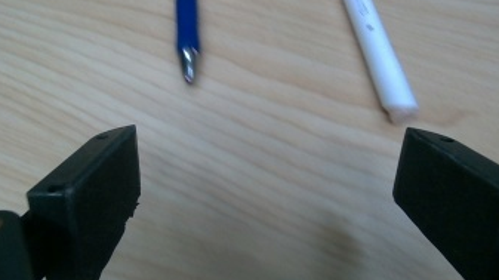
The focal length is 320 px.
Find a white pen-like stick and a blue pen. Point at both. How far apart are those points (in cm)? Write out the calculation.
White pen-like stick: at (400, 104), depth ≈ 13.2 cm
Blue pen: at (188, 45), depth ≈ 14.8 cm
Difference in the image plane ≈ 9.4 cm
Depth difference = 14.8 - 13.2 = 1.6 cm
Distance = sqrt(difference in the image plane^2 + depth difference^2) = sqrt(9.4^2 + 1.6^2) = 9.5 cm
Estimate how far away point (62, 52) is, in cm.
15.6
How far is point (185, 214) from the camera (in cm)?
11.8
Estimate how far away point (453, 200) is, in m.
0.074
